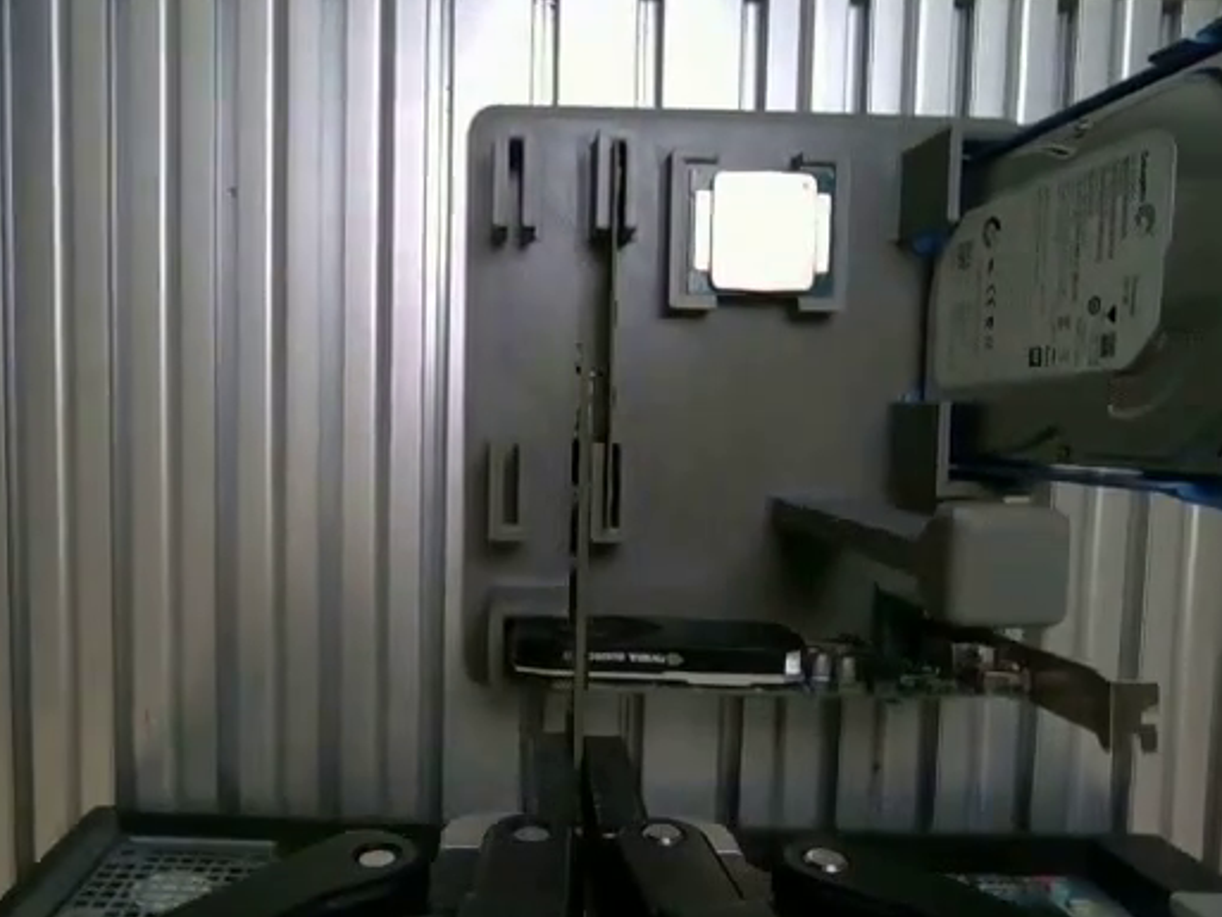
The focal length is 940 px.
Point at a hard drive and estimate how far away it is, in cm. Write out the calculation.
Location: (1094, 277)
Edges: (1093, 113), (1093, 468)
Size in the image = 468 - 113 = 355 px
Actual size ≈ 9.8 cm
Distance from the camera = focal length * actual size / size in the image = 940 * 9.8 / 355 = 25.9 cm
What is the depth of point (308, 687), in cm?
36.5
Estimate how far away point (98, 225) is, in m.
0.352
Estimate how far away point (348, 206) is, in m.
0.353
